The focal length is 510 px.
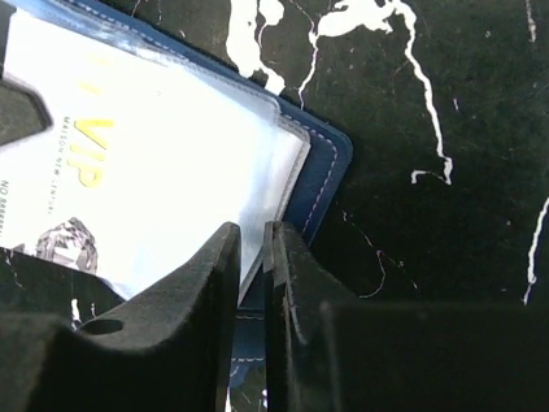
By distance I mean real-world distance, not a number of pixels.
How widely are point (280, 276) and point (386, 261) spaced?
50 millimetres

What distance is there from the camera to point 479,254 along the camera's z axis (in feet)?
0.425

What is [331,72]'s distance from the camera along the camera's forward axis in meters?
0.130

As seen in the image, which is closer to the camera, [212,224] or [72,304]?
[212,224]

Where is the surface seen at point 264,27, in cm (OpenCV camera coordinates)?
(-0.3, -4.8, 13.5)

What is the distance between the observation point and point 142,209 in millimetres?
165

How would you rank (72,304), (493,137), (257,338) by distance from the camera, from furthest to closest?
1. (72,304)
2. (257,338)
3. (493,137)

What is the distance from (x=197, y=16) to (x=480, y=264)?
103 mm

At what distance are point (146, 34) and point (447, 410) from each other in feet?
0.480

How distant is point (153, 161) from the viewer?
15.7cm

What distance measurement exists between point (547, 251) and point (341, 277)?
56mm

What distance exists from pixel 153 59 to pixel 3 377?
0.422ft

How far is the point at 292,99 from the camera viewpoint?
139 mm

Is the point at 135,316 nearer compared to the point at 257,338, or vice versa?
the point at 135,316

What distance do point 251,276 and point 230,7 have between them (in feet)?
0.260

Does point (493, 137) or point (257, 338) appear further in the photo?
point (257, 338)

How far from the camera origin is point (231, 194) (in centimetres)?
15.1

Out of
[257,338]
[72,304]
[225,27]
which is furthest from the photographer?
[72,304]

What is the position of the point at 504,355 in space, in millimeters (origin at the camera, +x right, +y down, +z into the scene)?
(15, 10, 34)

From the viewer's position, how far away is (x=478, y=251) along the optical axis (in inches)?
5.10

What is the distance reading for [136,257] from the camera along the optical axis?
17.2 cm

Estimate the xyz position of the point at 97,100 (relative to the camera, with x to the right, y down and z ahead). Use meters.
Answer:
(-0.054, -0.032, 0.155)

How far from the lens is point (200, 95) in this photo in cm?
14.4
